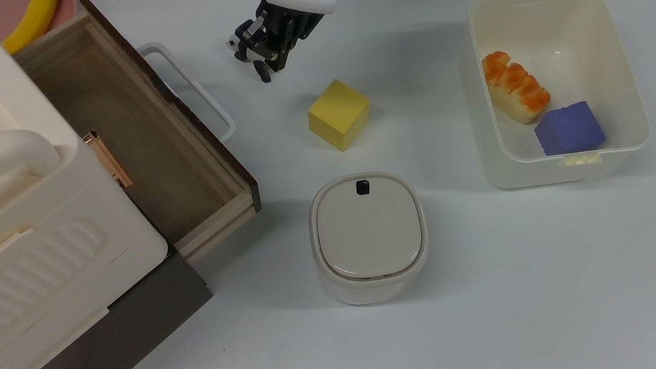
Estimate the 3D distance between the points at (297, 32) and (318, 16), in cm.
3.7
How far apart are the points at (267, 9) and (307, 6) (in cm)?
9.9
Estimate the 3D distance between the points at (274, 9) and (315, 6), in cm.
9.2
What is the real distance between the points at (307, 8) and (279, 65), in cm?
20.0
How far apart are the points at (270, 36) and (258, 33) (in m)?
0.05
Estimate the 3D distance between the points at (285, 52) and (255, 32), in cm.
8.1
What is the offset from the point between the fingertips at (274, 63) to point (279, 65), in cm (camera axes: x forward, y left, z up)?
-1.3, -0.7, -0.4
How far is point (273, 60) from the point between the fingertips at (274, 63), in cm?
2.6
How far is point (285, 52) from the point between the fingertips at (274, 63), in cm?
3.2
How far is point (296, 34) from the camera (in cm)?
71.5
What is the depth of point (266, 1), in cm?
64.6
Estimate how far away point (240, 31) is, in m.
0.67
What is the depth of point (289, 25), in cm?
67.8
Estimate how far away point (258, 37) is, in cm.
67.7
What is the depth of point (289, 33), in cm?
69.9
